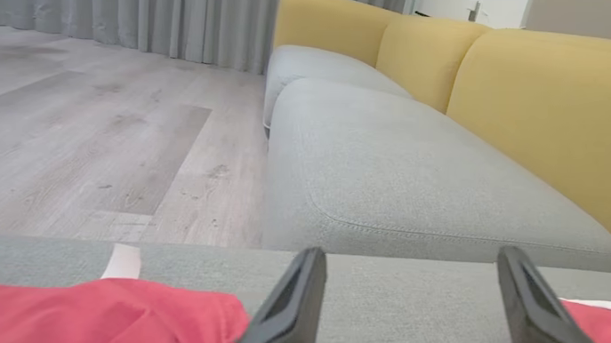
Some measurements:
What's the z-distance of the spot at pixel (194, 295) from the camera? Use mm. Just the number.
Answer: 266
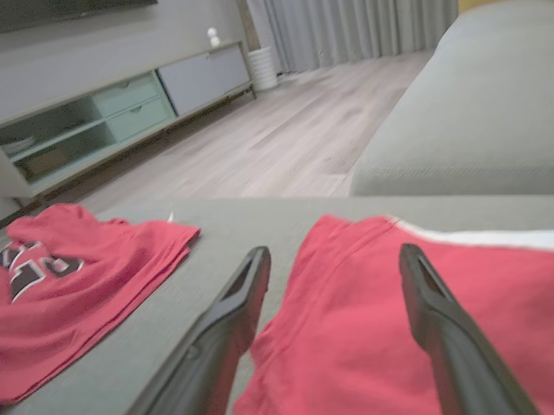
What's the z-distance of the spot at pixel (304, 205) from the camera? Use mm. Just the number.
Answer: 398
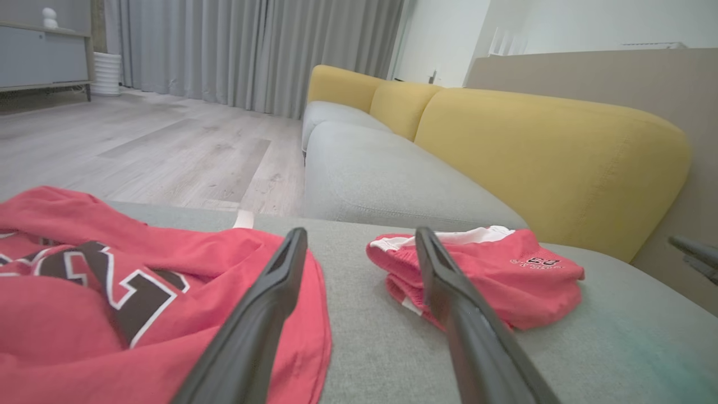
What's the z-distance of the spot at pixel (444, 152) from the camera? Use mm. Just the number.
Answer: 1284
